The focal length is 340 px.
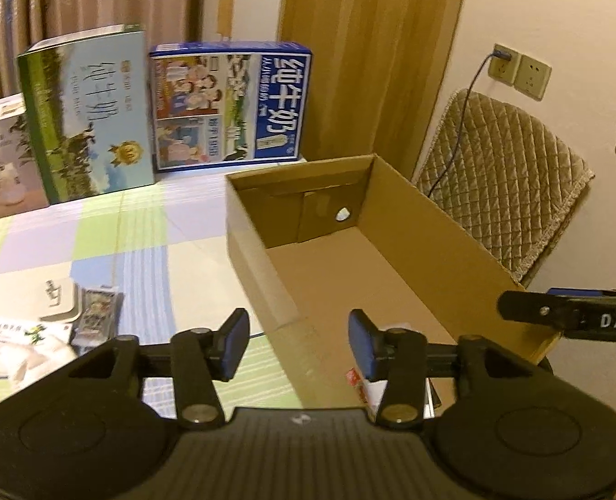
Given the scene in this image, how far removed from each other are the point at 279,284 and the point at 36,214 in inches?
18.76

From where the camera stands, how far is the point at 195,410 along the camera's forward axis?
63mm

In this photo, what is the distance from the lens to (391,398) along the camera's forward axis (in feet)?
0.223

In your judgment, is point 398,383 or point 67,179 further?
point 67,179

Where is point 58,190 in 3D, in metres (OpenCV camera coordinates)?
(-0.416, -0.094, 0.454)

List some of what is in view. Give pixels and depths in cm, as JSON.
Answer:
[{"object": "quilted chair", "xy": [501, 181], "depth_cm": 68.6}, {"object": "white square case", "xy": [58, 297], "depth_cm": 31.7}, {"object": "open cardboard box", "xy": [414, 236], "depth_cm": 42.4}, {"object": "dark card pack", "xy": [99, 311], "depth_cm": 32.8}]

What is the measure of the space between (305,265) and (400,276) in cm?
13.6

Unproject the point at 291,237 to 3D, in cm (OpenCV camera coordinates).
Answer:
(-2.3, -1.7, 47.6)

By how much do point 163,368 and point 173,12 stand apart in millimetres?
1419

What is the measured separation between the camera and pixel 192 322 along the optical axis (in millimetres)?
371

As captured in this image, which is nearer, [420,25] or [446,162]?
[420,25]

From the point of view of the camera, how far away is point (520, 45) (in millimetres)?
577

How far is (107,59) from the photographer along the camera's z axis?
14.33 inches

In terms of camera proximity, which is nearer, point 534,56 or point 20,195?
point 20,195

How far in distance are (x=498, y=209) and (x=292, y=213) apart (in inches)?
20.86

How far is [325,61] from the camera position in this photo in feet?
2.122

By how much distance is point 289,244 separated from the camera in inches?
19.05

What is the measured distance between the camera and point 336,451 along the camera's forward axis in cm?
5.3
